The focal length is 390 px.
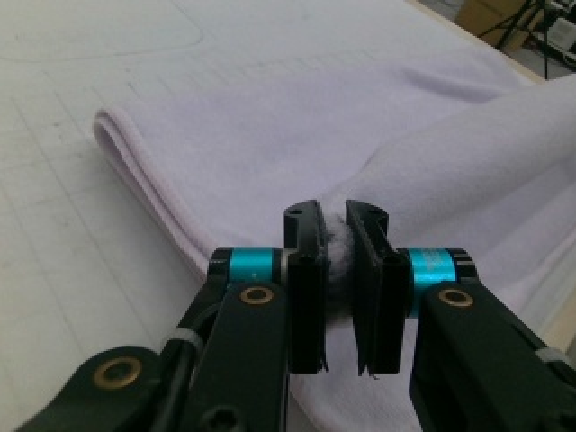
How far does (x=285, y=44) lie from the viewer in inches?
12.61

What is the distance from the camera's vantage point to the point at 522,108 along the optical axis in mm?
248

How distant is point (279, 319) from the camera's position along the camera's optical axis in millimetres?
64

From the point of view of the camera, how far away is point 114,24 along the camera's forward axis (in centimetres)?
27.1

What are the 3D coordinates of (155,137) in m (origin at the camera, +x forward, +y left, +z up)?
(0.182, 0.061, 0.036)

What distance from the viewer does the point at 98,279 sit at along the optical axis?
0.477 ft

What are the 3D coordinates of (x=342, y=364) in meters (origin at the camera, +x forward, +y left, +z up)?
(0.120, -0.017, -0.046)

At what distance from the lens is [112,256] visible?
153 millimetres

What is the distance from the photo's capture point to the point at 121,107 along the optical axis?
18.0 cm

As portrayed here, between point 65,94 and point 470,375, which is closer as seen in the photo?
point 470,375

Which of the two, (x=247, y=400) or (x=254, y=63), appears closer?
(x=247, y=400)

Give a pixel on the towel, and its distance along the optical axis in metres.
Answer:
(290, 135), 0.225 metres

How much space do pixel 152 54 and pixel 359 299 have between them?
0.235 metres

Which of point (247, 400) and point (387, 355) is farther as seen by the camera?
point (387, 355)

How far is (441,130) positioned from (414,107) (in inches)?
3.18

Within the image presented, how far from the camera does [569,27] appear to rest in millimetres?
2666

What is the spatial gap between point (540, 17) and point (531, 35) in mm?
114

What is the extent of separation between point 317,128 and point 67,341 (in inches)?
6.68
